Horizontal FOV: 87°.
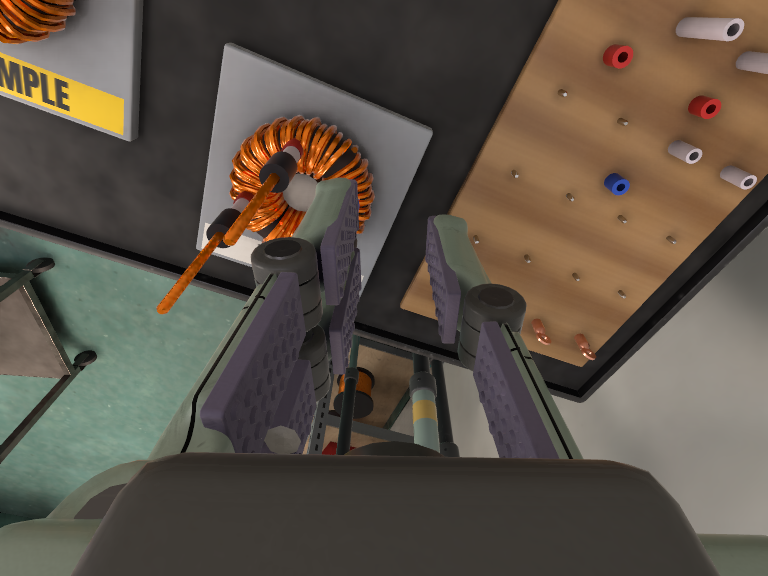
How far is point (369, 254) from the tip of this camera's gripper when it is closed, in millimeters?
216

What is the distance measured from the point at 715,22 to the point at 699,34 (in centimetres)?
1.1

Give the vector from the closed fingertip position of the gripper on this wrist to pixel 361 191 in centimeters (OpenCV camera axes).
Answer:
(-1.9, -5.9, 14.6)

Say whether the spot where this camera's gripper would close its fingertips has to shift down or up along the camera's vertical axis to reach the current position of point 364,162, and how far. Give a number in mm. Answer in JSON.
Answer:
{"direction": "up", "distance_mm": 79}

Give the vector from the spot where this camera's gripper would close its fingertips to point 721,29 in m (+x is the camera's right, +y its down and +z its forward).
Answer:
(0.181, -0.132, 0.086)

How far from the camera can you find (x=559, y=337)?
0.402 metres

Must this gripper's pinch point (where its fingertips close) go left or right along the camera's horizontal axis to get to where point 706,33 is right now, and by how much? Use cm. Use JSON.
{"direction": "right", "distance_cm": 18.2}

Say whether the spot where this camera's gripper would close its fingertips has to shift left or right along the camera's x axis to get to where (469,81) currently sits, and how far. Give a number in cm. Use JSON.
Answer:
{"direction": "right", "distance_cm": 5.7}

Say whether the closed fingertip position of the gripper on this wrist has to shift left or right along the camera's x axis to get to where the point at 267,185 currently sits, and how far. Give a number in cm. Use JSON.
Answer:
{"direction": "left", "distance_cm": 6.1}

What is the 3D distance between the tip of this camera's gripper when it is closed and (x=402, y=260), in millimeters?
232

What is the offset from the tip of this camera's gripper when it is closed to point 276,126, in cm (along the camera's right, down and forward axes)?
(-7.3, -9.6, 12.7)

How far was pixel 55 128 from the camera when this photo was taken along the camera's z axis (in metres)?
0.303

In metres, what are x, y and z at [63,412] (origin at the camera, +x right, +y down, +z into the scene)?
(-1.617, 0.628, 2.022)

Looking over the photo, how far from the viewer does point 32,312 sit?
1.457 metres

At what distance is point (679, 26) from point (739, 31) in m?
0.042

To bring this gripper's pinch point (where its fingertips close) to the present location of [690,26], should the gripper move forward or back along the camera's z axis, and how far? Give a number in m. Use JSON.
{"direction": "forward", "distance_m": 0.109}

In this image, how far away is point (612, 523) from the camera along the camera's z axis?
0.020m

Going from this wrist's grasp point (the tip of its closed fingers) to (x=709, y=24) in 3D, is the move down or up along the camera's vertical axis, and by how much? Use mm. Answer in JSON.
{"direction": "up", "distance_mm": 141}

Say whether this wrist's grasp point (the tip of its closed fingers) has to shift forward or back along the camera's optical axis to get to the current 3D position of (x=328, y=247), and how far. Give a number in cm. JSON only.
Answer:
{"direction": "back", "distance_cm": 3.6}
